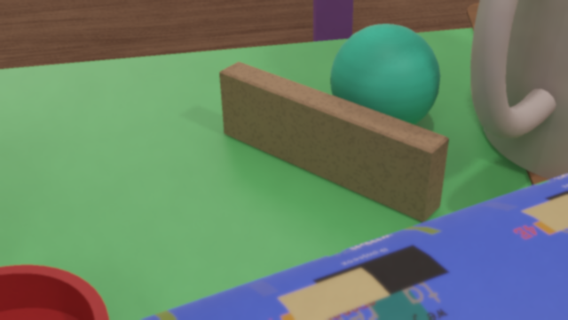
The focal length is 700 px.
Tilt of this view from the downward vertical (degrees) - 56 deg
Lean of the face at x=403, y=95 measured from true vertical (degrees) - 12 deg
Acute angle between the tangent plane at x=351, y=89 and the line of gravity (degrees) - 12 deg
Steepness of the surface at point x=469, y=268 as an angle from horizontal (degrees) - 2 deg
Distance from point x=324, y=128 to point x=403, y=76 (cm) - 4 centimetres
